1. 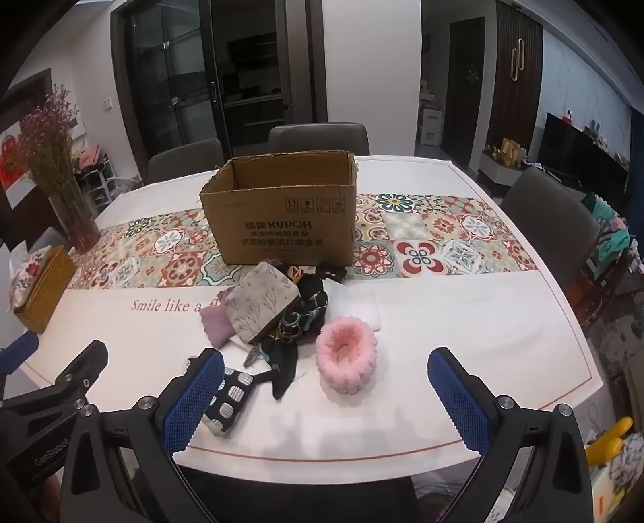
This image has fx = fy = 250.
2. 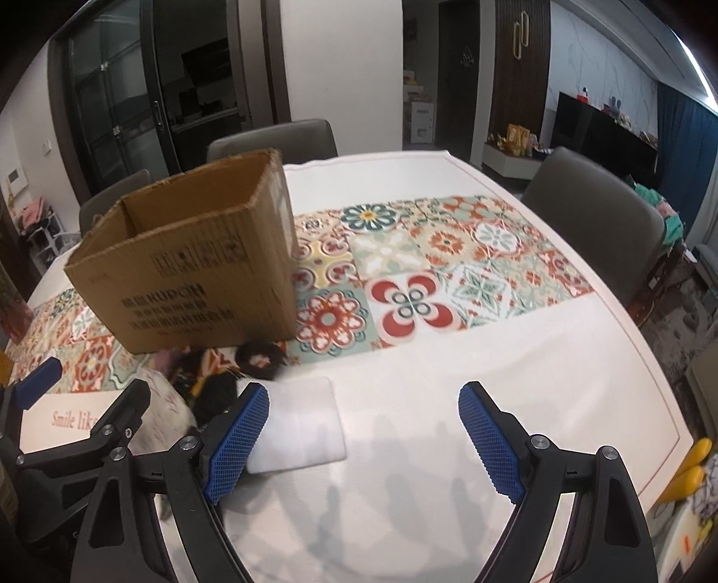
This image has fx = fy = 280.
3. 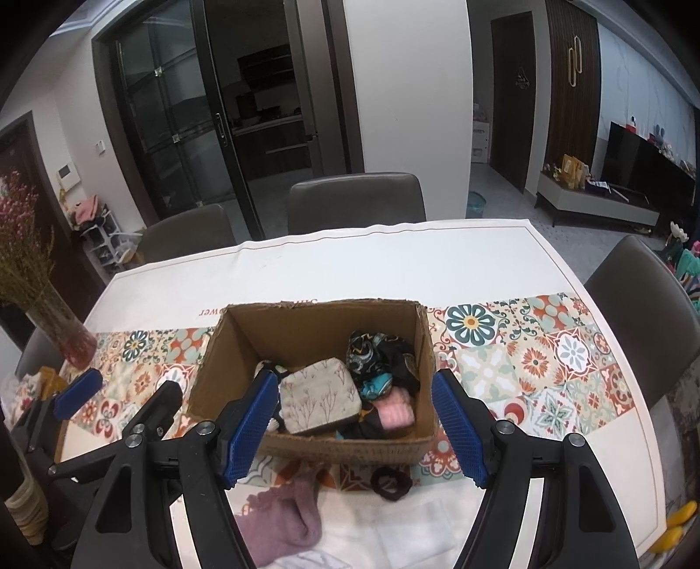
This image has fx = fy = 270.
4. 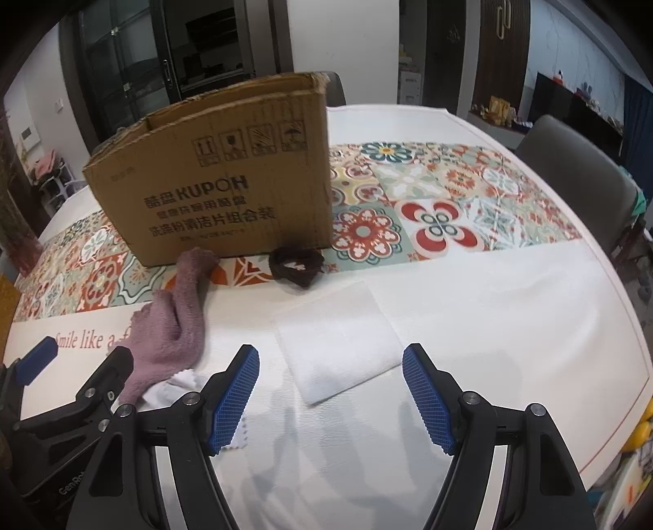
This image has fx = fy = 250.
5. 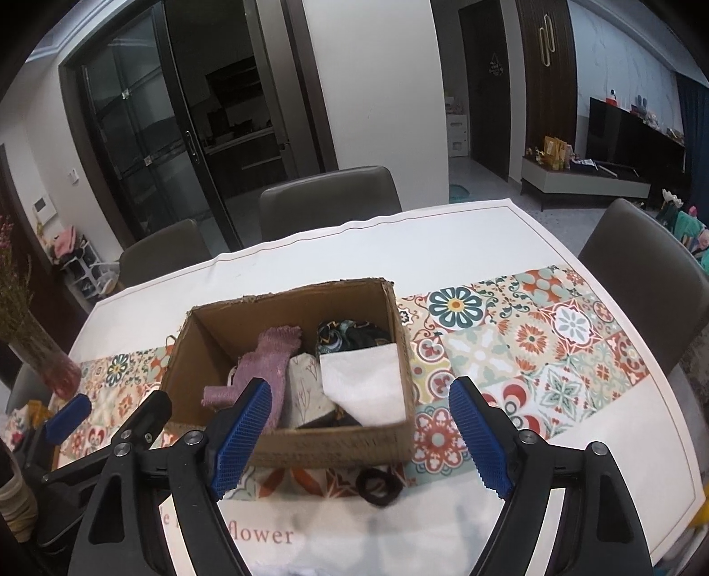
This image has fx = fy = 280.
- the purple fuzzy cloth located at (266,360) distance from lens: 29.8 cm
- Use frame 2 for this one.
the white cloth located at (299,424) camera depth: 21.6 cm
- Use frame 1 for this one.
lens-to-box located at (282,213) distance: 34.3 cm
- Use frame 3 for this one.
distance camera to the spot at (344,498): 27.1 cm
